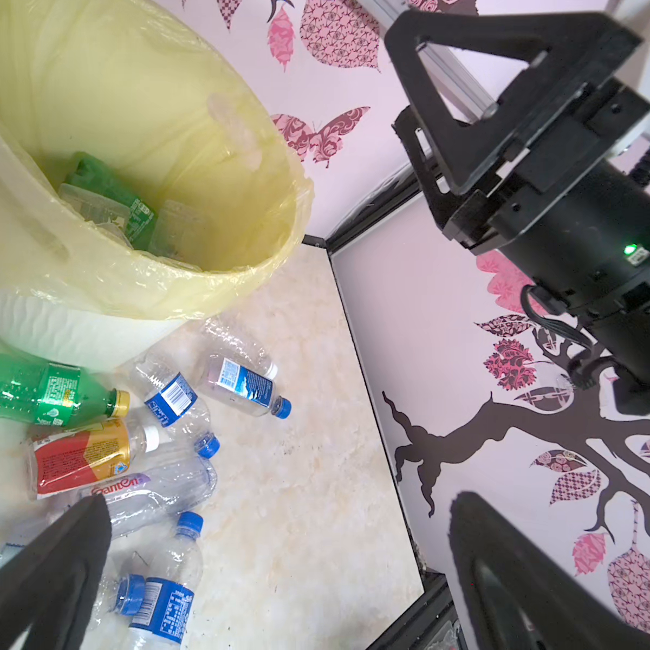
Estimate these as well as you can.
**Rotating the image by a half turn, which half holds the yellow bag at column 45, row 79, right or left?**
right

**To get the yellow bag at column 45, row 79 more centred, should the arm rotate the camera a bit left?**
yes

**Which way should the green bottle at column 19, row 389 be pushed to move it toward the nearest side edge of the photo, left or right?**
left

